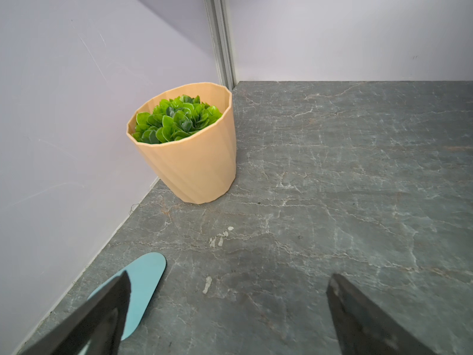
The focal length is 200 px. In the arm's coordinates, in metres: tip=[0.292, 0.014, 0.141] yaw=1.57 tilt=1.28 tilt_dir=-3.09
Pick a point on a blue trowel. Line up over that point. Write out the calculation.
Blue trowel: pixel (145, 276)
Going straight down, the gripper lands at: (246, 343)
Offset right in the image ≈ -0.114 m
Offset up in the image ≈ 0.061 m
Image right, in the arm's axes = (cos(yaw), sin(yaw)) = (cos(1.57), sin(1.57)) = (0.001, 1.000)
Image up, in the arm's axes = (-sin(yaw), cos(yaw)) = (-1.000, 0.001)
Move = offset right · image right + offset up · image up = -0.114 · (0.001, 1.000) + 0.061 · (-1.000, 0.001) = (-0.061, -0.114) m
Goal = tip + move = (0.292, 0.014) + (-0.061, -0.114) = (0.231, -0.100) m
Length of the move = √((-0.061)² + (-0.114)²) = 0.129 m
Already lined up (within 0.02 m)? 0.129 ≥ 0.02, so no
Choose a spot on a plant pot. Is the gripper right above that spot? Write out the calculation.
Plant pot: pixel (197, 166)
Going straight down, the gripper lands at: (246, 343)
Offset right in the image ≈ -0.037 m
Offset up in the image ≈ 0.143 m
Image right, in the arm's axes = (cos(yaw), sin(yaw)) = (cos(1.57), sin(1.57)) = (0.001, 1.000)
Image up, in the arm's axes = (-sin(yaw), cos(yaw)) = (-1.000, 0.001)
Move = offset right · image right + offset up · image up = -0.037 · (0.001, 1.000) + 0.143 · (-1.000, 0.001) = (-0.143, -0.037) m
Goal = tip + move = (0.292, 0.014) + (-0.143, -0.037) = (0.149, -0.023) m
Length of the move = √((-0.143)² + (-0.037)²) = 0.148 m
Lined up (within 0.02 m)? 0.148 ≥ 0.02, so no
